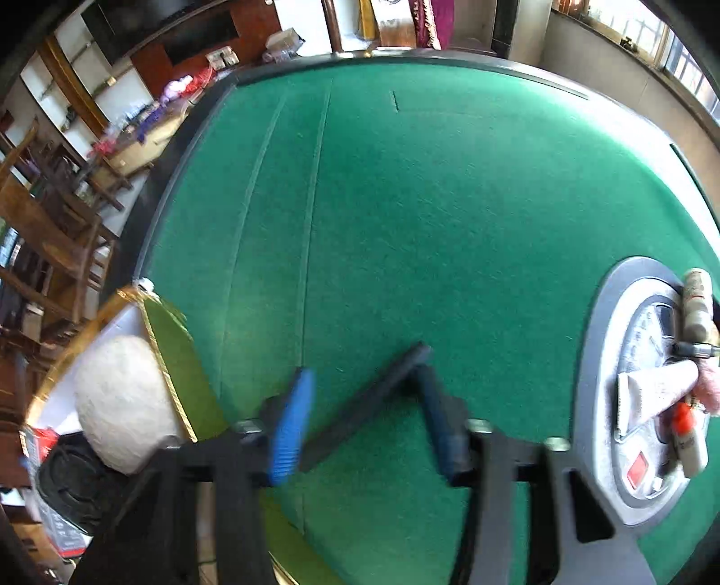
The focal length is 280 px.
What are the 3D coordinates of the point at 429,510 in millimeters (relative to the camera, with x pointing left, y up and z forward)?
(-34, -102, 106)

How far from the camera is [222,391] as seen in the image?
134 mm

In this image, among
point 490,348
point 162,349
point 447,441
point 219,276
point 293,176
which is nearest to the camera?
point 447,441

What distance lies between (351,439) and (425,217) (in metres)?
0.131

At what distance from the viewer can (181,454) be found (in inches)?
2.49

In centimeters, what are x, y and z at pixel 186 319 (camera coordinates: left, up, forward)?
(11.0, -0.9, 15.0)

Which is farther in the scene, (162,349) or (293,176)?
(293,176)

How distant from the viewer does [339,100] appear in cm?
21.2

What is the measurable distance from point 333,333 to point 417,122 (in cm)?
18.5

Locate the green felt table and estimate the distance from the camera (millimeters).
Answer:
[405, 202], 163 millimeters

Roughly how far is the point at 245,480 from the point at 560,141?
0.327 m

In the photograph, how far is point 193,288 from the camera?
0.514 ft

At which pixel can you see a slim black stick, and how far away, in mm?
(369, 400), 125 mm

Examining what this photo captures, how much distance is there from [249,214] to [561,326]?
21.0cm

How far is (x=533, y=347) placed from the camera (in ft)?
0.418

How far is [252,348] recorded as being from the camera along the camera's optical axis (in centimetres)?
14.1

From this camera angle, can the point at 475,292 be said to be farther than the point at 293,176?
No

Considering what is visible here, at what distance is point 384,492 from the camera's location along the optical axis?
112mm

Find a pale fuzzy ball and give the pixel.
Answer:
[121,400]

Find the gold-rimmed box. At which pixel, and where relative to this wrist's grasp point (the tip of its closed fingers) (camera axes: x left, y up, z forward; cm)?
[166,360], offset (8.9, 0.9, -2.8)

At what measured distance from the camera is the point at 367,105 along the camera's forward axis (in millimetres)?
205
